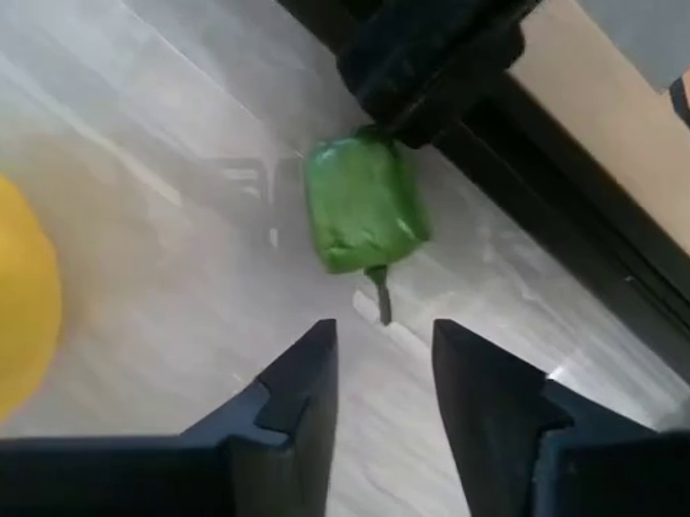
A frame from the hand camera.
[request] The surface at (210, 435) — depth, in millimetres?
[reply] The surface at (210, 435) lies at roughly 55 millimetres from the camera.
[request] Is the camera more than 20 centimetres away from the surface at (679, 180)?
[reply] no
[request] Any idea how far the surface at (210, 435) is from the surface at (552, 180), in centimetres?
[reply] The surface at (552, 180) lies at a distance from the surface at (210, 435) of about 8.8 centimetres.
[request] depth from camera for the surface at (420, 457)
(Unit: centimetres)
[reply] The z-distance from the camera to the surface at (420, 457) is 14.6 centimetres.
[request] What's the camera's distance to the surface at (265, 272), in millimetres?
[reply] The surface at (265, 272) lies at roughly 128 millimetres from the camera.
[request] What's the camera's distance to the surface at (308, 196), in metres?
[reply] Looking through the camera, the surface at (308, 196) is about 0.100 metres away.
